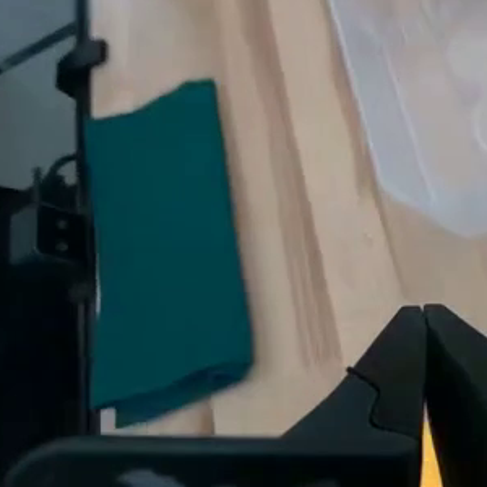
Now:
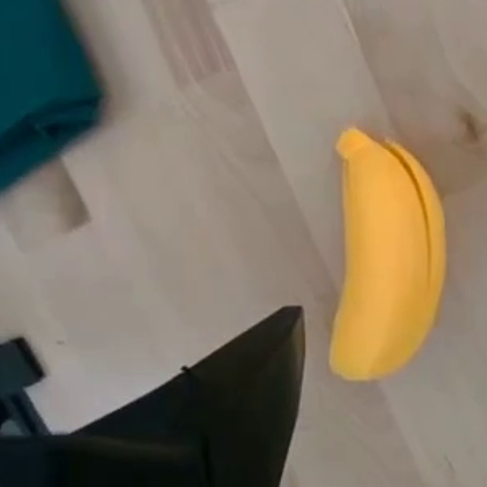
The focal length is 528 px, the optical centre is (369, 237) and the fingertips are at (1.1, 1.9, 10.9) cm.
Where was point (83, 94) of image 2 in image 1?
[243, 360]
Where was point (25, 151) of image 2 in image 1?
[192, 389]
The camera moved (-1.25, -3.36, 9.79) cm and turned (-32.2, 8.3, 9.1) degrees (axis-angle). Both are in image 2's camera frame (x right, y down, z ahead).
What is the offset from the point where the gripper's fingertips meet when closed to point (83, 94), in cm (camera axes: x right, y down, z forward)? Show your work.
Match in image 1: (243, 360)
Lens distortion: small
With the camera's turn undone = (243, 360) rotated by (32.2, -8.3, -9.1) degrees = (152, 81)
Parallax in x = 152 - 83 = 69 px
Pixels from centre = 152 - 369 = -217 px
Depth = (focal length * move right - pixels from centre * move ahead) / parallax = (528 * (-1.25) - (-217) * 9.79) / 69 = (-660 - (-2124.43)) / 69 = 1464.43 / 69 = 21.2 cm
Right of the camera = (x - centre x) * depth / focal length = (83 - 369) * 21.2 / 528 = -11.5 cm
Down from the camera = (y - centre y) * depth / focal length = (94 - 237) * 21.2 / 528 = -5.7 cm
Offset = (right, down, depth) - fingertips = (-11.5, -5.7, 21.2) - (1.1, 1.9, 10.9) = (-12.6, -7.6, 10.3) cm
Between the fingers? no
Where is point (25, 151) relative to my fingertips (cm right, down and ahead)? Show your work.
Match in image 1: (192, 389)
Lens distortion: small
With the camera's turn undone = (192, 389) rotated by (32.2, -8.3, -9.1) degrees = (108, 119)
Parallax in x = 108 - 25 = 83 px
Pixels from centre = 108 - 369 = -261 px
Depth = (focal length * move right - pixels from centre * move ahead) / parallax = (528 * (-1.25) - (-261) * 9.79) / 83 = (-660 - (-2555.19)) / 83 = 1895.19 / 83 = 22.8 cm
Right of the camera: about -15.0 cm
Down from the camera: about -3.8 cm
Offset = (right, down, depth) - fingertips = (-15.0, -3.8, 22.8) - (1.1, 1.9, 10.9) = (-16.1, -5.7, 11.9) cm
Between the fingers? no
